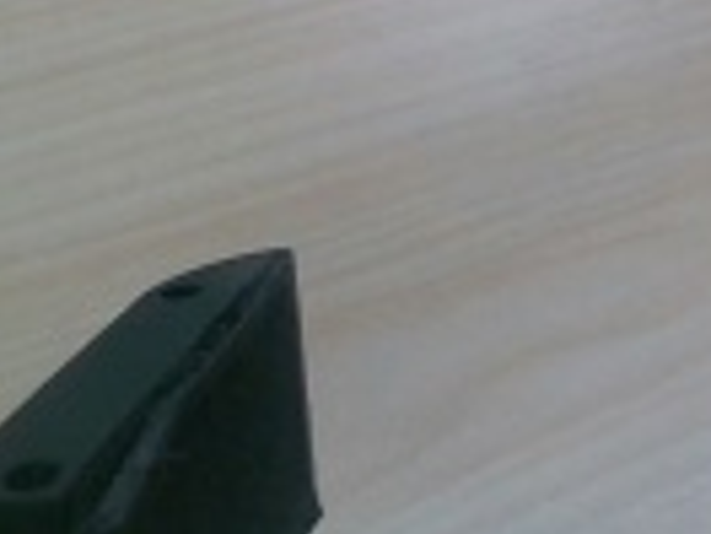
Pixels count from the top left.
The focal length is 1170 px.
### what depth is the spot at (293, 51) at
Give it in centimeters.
22.2 cm

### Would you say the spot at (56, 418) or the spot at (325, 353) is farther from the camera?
the spot at (325, 353)

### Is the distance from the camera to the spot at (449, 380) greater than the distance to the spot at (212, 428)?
yes

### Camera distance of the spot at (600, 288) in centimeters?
18.7 cm

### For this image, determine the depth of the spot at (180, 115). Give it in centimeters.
21.5 cm

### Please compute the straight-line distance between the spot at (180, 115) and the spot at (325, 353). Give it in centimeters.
5.6 cm

